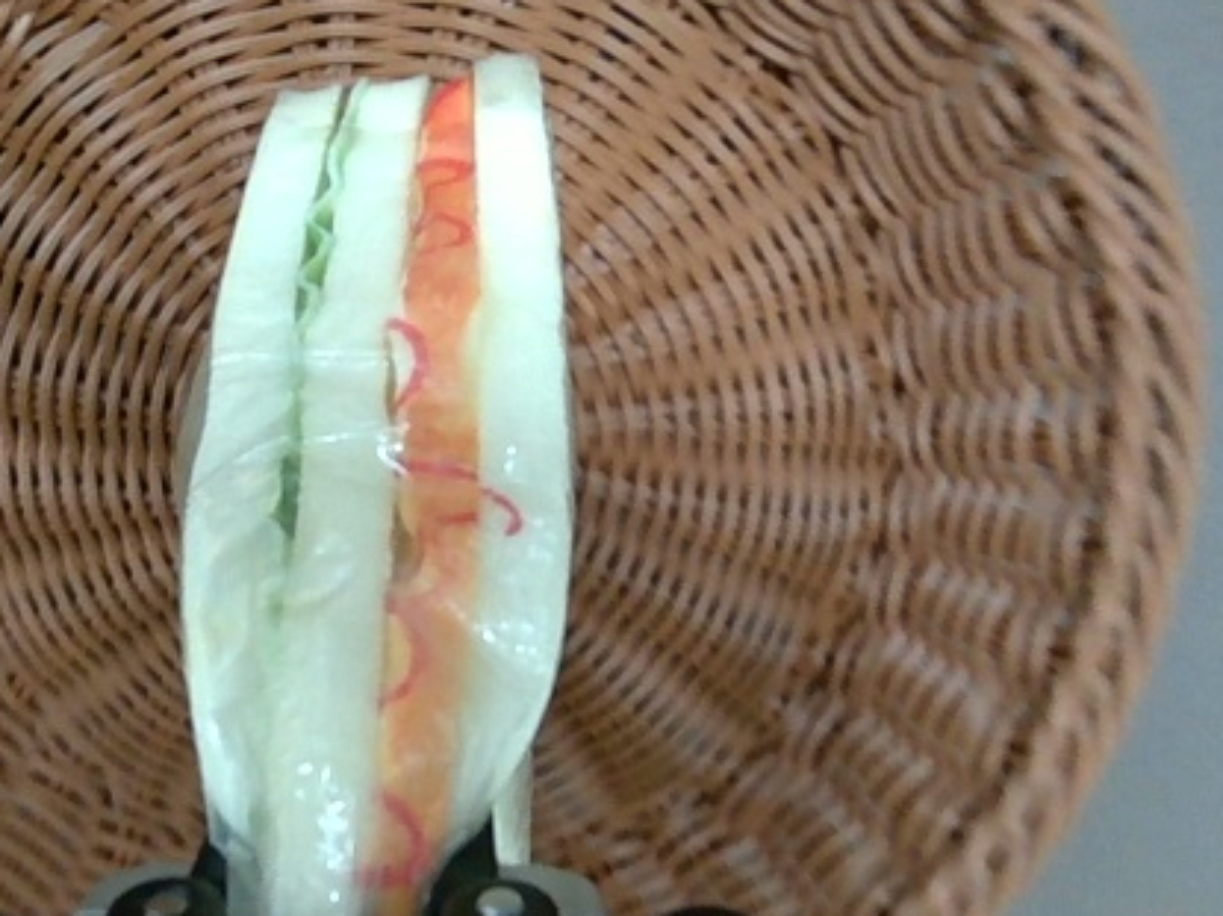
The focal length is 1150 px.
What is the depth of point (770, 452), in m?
0.24
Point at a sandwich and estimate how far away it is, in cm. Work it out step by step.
Pixel: (384, 496)
Endpoints: (181, 599), (567, 599)
Size in pixels = 567 - 181 = 386 px
True size ≈ 4.9 cm
Distance = focal length × true size / size in pixels = 1150 × 4.9 / 386 = 14.6 cm
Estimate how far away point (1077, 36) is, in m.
0.18
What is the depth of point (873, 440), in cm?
24.3
